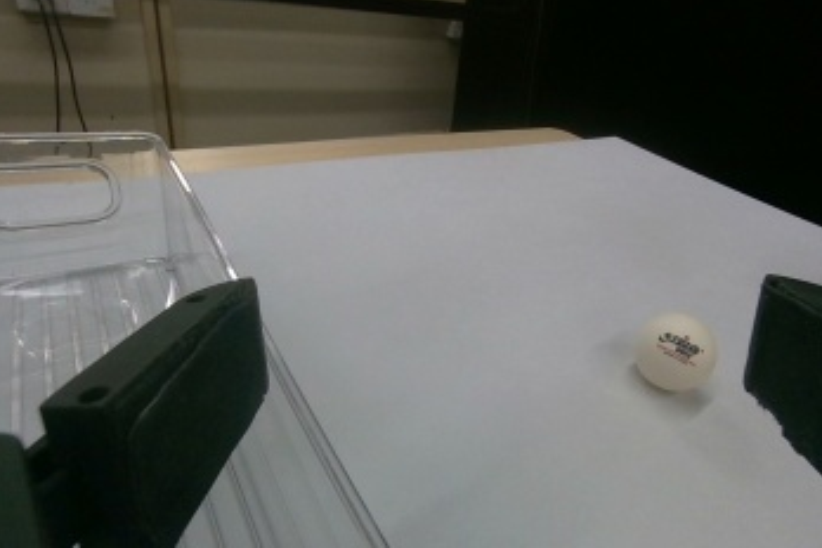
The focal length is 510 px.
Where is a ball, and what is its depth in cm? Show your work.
Position in the image: (676, 350)
Edges: (674, 315), (674, 390)
Apparent span = 390 - 315 = 75 px
Physical span ≈ 3.7 cm
Distance from the camera = focal length × physical span / apparent span = 510 × 3.7 / 75 = 25.2 cm
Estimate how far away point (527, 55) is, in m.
1.342
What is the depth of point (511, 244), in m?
0.378
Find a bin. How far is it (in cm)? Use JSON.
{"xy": [74, 291], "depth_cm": 25.4}
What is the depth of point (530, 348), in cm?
28.0
